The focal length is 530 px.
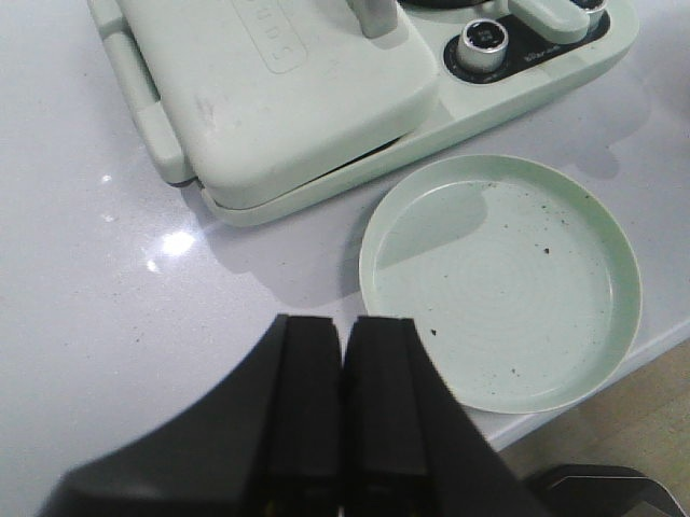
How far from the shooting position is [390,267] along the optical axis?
0.372 m

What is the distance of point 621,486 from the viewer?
3.027 feet

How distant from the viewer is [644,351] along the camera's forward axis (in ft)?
1.153

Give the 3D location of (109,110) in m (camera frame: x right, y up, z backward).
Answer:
(-0.199, 0.104, -0.448)

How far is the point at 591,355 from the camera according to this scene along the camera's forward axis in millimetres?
343

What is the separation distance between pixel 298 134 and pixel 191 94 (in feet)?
0.245

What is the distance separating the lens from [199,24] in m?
0.351

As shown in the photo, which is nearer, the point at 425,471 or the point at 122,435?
the point at 425,471

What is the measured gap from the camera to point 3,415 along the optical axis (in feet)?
1.113

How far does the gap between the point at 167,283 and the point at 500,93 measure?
0.270 m

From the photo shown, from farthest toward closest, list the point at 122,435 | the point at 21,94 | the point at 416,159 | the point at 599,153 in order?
1. the point at 21,94
2. the point at 599,153
3. the point at 416,159
4. the point at 122,435

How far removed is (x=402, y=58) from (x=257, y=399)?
0.285m

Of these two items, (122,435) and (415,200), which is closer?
(122,435)

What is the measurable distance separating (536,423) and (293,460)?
30.1 centimetres

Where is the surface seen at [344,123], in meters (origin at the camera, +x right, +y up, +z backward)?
(-0.001, 0.067, -0.318)

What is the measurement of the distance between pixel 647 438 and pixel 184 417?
1188 mm

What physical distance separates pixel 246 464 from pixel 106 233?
1.215 feet

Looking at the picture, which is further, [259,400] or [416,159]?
[416,159]

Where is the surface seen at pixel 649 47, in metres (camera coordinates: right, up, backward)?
(0.266, 0.163, -0.467)

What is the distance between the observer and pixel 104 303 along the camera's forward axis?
37.1cm

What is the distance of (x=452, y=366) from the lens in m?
0.342

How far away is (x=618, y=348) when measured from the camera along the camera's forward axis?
0.335 m

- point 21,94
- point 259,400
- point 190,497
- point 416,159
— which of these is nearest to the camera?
point 190,497
